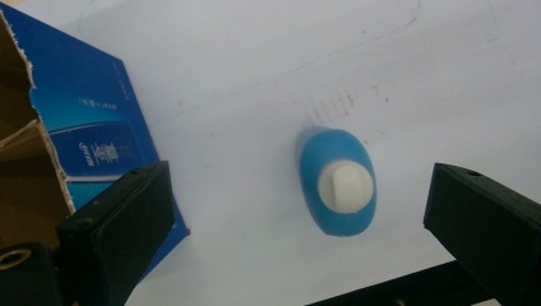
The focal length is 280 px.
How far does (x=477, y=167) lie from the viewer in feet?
1.173

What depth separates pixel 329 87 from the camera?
1.129 feet

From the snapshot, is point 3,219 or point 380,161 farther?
point 380,161

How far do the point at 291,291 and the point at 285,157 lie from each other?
0.591ft

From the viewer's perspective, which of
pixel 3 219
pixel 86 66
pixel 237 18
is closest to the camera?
pixel 3 219

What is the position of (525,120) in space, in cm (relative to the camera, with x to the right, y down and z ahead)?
(32.5, -4.2, 35.1)

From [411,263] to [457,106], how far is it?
215 millimetres

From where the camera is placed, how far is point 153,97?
35.2 cm

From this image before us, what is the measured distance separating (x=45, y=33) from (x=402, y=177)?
0.408m

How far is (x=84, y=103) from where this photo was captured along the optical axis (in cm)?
24.7

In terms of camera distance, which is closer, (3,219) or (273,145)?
(3,219)

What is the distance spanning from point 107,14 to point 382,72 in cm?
35.3

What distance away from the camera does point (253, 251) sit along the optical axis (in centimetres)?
36.2

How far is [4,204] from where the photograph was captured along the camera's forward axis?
9.51 inches

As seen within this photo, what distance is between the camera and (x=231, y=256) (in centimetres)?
36.4

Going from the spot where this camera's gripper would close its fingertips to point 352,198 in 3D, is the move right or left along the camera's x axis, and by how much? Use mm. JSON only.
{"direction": "right", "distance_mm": 41}

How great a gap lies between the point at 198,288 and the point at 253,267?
81 millimetres

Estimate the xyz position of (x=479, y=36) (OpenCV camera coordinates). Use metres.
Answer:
(0.264, -0.149, 0.349)

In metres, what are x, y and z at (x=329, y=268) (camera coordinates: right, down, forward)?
(0.078, 0.153, 0.367)

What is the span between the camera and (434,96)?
0.355 meters

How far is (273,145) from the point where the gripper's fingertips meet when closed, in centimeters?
23.7

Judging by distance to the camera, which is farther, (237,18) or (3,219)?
(237,18)

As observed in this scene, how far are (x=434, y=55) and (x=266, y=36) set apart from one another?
0.696ft

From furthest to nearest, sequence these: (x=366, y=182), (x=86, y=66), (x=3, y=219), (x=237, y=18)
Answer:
(x=237, y=18) > (x=86, y=66) > (x=3, y=219) > (x=366, y=182)

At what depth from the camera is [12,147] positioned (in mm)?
214

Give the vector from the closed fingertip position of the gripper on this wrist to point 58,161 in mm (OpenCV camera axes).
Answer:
(-162, -2, 83)

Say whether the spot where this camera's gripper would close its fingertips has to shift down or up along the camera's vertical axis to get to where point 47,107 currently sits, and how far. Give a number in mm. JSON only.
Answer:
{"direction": "up", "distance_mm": 42}
